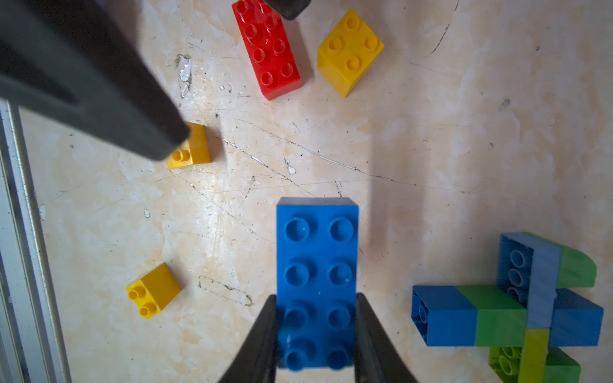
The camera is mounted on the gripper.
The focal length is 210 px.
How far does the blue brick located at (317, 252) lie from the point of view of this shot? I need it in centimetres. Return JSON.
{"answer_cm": 8.2}
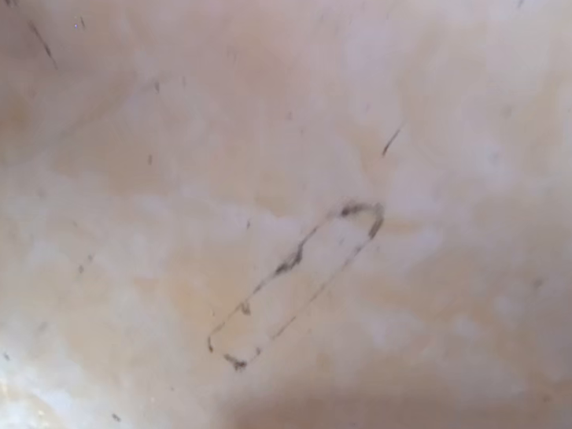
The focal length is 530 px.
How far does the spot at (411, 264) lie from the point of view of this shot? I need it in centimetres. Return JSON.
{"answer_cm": 14.9}
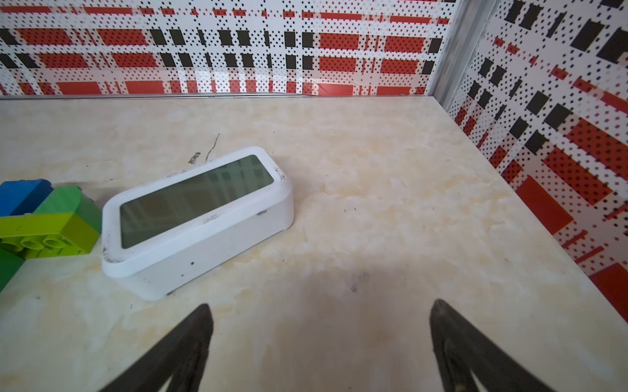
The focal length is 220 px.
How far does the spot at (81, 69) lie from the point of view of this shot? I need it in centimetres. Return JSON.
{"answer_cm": 39.5}
